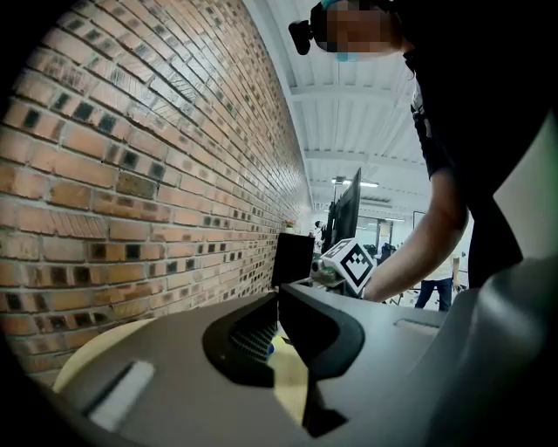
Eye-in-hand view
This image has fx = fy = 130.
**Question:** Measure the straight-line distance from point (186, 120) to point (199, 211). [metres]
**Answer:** It comes to 0.349 m.

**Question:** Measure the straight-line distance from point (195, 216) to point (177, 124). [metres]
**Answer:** It comes to 0.340 m.

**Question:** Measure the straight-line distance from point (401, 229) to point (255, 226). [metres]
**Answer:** It comes to 6.761 m.

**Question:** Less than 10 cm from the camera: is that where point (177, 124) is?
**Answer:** no

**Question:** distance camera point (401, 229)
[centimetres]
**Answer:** It's 465.7 cm away.

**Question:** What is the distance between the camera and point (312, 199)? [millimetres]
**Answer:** Close to 4953 mm.

